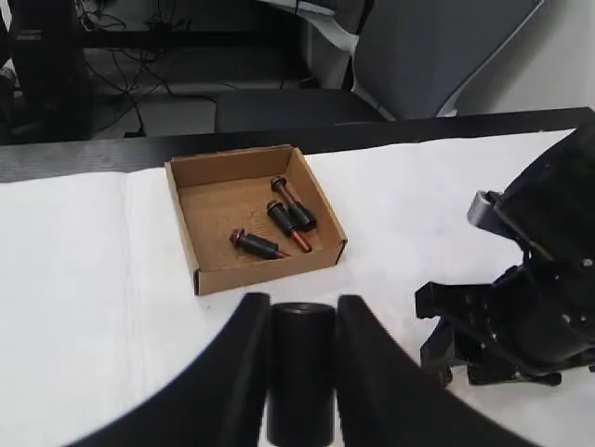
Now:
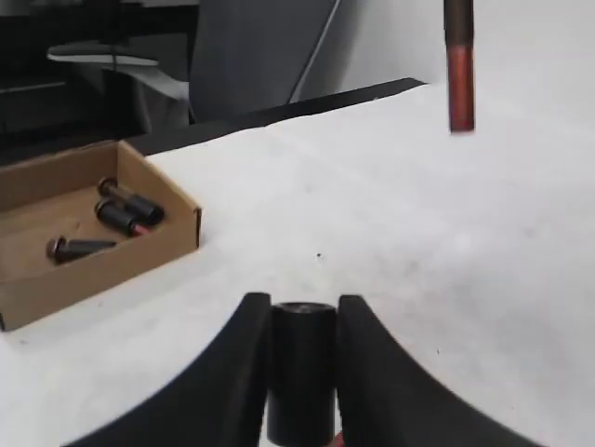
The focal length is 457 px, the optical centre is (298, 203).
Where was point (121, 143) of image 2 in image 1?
[295, 150]
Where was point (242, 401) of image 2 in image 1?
on the gripper
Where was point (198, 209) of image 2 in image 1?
[344, 240]
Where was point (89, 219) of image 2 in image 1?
[262, 210]
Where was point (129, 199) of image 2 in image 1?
[293, 205]
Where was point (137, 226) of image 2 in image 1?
[294, 233]
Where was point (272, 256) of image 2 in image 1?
[393, 291]
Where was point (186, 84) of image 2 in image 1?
[354, 38]
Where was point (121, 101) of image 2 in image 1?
[288, 22]
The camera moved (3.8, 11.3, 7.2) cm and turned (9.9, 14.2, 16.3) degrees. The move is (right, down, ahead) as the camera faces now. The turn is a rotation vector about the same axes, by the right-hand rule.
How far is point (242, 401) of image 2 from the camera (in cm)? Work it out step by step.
In image 1: it moves with the camera, so can't triangulate
Depth: about 7.1 cm
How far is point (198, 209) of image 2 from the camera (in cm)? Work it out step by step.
In image 1: (344, 240)
Lens distortion: small
Corrected for the turn = (344, 240) rotated by (-9.9, -14.2, -16.3) degrees = (251, 322)
Shift in y = 322 - 209 = 113 px
Pixels from centre = 322 - 203 = 119 px
Depth = (focal length * move down - pixels from centre * move ahead) / shift = (457 * 11.3 - 119 * 7.2) / 113 = (5164.1 - 856.8) / 113 = 4307.3 / 113 = 38.1 cm
